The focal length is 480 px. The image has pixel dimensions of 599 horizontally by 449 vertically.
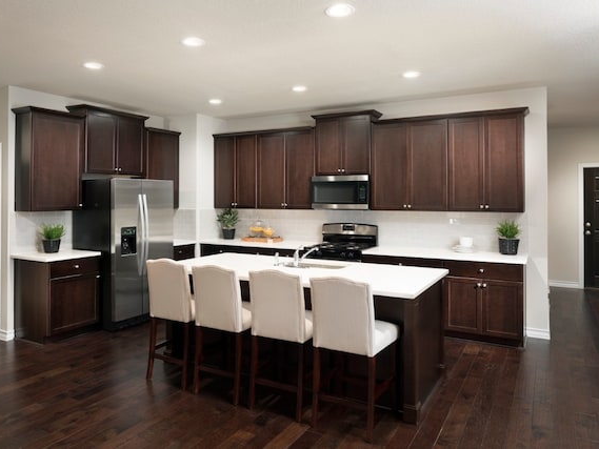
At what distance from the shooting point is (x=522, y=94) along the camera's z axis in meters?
5.16

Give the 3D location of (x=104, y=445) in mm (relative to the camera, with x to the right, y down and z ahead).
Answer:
(-1137, 1290, 2803)

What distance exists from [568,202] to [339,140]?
4.33m

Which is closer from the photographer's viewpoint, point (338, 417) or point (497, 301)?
point (338, 417)

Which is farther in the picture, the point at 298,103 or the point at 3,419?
the point at 298,103

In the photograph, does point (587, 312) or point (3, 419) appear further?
point (587, 312)

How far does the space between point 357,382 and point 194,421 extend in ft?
3.68

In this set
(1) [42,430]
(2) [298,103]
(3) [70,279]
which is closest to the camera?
(1) [42,430]

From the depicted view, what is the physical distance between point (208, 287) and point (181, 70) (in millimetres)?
2174

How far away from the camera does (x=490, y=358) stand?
4448 mm

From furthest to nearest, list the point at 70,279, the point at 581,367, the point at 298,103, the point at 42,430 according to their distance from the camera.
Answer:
the point at 298,103 > the point at 70,279 > the point at 581,367 > the point at 42,430

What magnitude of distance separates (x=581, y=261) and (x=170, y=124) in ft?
22.0

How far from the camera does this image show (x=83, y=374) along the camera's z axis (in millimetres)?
3943

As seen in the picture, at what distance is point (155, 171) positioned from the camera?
21.0ft

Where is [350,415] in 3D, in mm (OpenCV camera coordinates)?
(333, 1267, 3214)

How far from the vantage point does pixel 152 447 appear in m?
2.78

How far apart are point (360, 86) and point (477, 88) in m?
1.23

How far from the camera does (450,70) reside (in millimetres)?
4474

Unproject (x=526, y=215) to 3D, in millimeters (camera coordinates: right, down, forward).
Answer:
(2423, -101, 5225)

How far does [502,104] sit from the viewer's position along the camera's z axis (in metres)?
5.25

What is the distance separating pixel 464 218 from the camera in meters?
5.62

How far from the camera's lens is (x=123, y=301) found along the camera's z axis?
17.5ft

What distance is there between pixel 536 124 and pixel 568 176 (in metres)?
3.23
